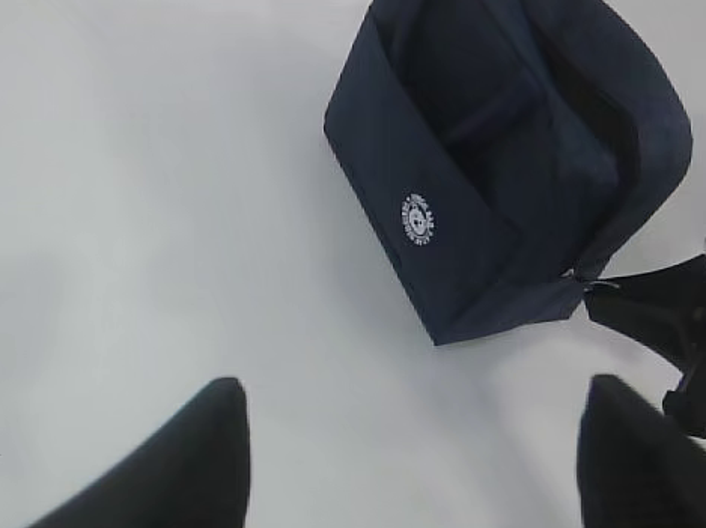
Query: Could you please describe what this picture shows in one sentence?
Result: A wrist-camera view shows two dark, blurry gripper fingers at the bottom edge, a folded navy fabric item with a round white logo on a pale surface, and a black object touching the fabric from the right.
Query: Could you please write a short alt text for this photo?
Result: A dark navy fabric item with a round white logo lies on a pale surface.
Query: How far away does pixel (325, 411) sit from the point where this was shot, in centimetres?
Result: about 46.5 centimeters
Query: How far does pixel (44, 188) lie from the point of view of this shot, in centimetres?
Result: about 50.4 centimeters
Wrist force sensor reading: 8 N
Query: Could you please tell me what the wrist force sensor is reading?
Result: The wrist force sensor is reading 8 N.
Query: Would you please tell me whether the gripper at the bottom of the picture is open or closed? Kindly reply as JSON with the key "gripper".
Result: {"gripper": "open"}
